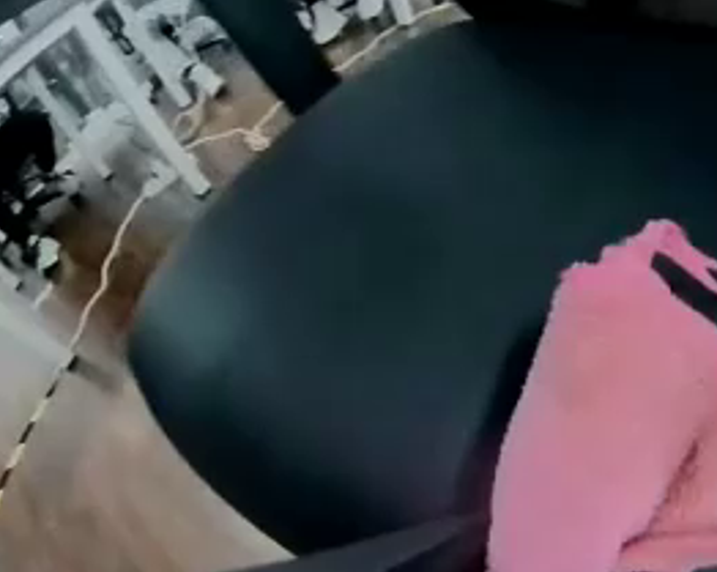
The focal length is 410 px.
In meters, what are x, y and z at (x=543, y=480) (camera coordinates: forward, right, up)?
(0.074, 0.036, -0.041)

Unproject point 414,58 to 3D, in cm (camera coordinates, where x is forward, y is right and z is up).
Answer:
(31.6, 3.3, 18.0)

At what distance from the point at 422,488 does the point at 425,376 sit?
36 millimetres

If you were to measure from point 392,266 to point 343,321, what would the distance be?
2.9 centimetres

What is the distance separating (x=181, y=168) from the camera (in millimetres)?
1433

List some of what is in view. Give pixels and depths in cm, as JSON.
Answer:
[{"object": "pink cloth", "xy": [636, 452], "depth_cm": 6.6}]

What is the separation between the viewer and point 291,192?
233mm

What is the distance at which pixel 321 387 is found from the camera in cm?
14.8

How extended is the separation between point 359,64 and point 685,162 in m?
1.850

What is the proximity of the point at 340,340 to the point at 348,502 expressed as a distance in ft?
0.186

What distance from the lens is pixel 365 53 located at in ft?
5.972

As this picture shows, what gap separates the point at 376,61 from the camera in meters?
0.331

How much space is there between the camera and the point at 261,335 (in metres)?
0.175

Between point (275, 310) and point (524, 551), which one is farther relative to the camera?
point (275, 310)

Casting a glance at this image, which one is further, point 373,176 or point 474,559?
point 373,176

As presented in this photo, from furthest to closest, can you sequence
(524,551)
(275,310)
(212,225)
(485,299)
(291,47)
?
(291,47) > (212,225) > (275,310) > (485,299) > (524,551)

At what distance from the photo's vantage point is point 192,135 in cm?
197.8

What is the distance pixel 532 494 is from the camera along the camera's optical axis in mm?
74
